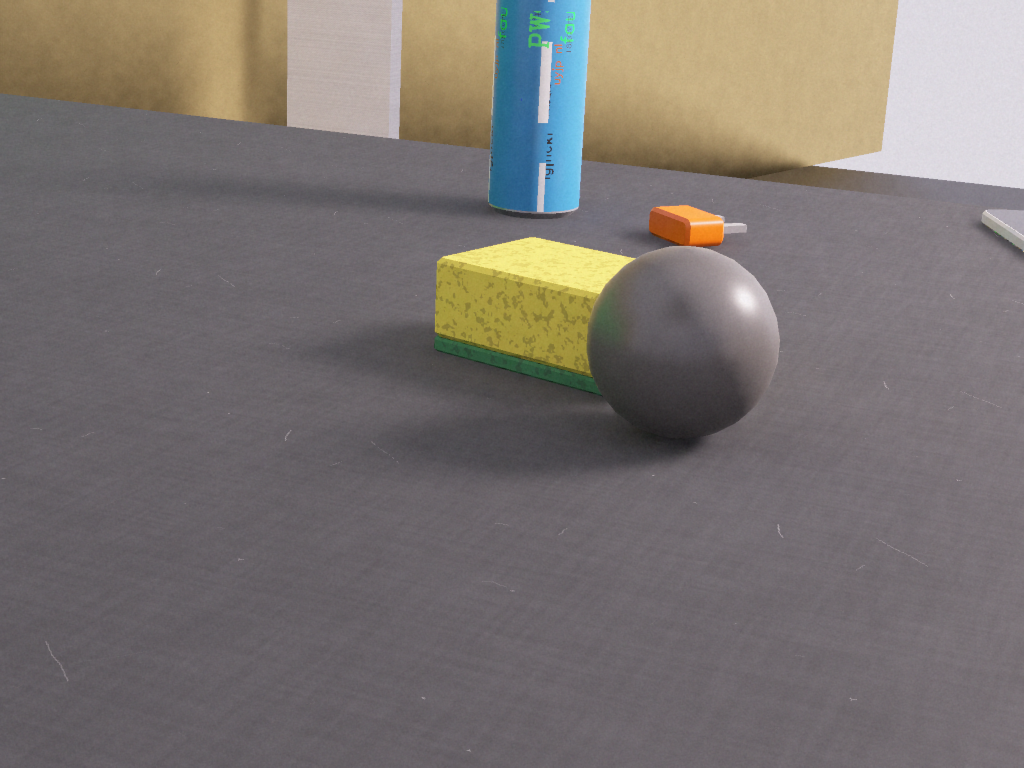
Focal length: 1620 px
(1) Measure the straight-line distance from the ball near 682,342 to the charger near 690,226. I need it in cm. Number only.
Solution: 34.3
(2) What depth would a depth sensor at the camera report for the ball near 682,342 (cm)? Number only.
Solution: 53.1
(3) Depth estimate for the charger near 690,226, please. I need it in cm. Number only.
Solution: 86.4
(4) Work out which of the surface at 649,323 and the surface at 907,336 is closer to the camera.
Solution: surface at 649,323
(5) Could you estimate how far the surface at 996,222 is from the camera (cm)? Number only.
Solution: 94.7
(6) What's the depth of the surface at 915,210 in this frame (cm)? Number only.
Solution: 100.9
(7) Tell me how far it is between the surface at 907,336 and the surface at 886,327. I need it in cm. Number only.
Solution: 1.5
